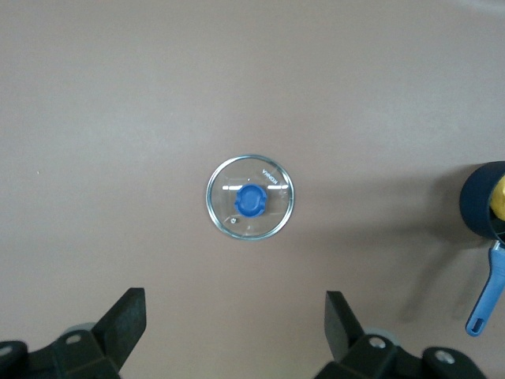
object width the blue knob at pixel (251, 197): 2 inches
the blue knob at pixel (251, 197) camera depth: 22 inches
